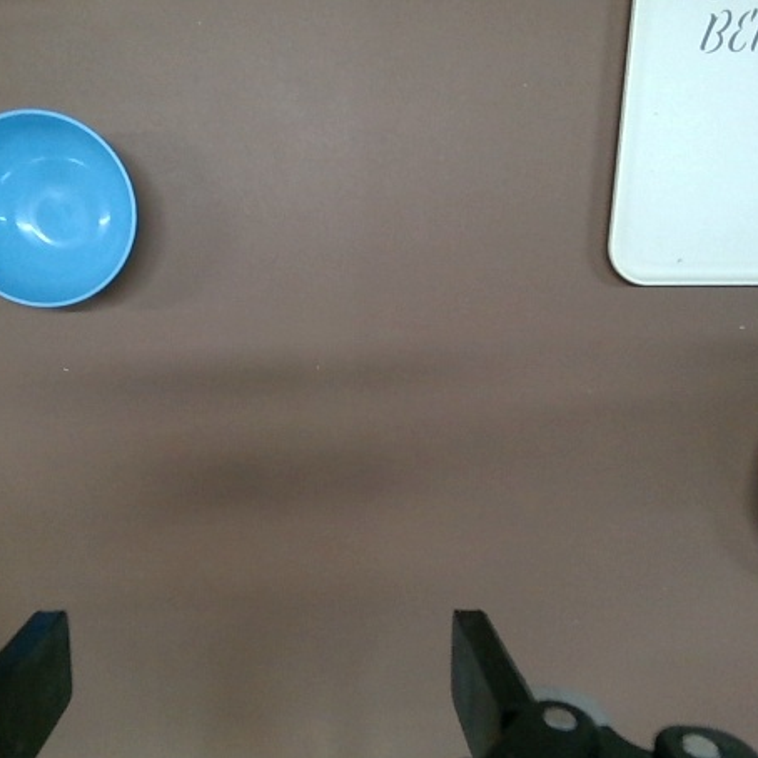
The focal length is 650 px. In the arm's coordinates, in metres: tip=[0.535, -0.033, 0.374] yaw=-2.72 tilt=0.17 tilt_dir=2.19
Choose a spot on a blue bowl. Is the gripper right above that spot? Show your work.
Blue bowl: at (37, 201)
Where the gripper would land: (274, 339)
Offset right in the image ~ -0.176 m
Offset up in the image ~ 0.114 m
Image right, in the arm's axes = (cos(yaw), sin(yaw)) = (cos(-2.72), sin(-2.72)) = (-0.912, -0.409)
Image up, in the arm's axes = (-sin(yaw), cos(yaw)) = (0.409, -0.912)
Move = offset right * image right + offset up * image up = -0.176 * (-0.912, -0.409) + 0.114 * (0.409, -0.912) = (0.207, -0.032) m
Goal = tip + move = (0.535, -0.033) + (0.207, -0.032) = (0.742, -0.065) m
Distance to move = sqrt(0.207**2 + (-0.032)**2) = 0.209 m
Lined up (within 0.02 m)? 0.209 >= 0.02, so no
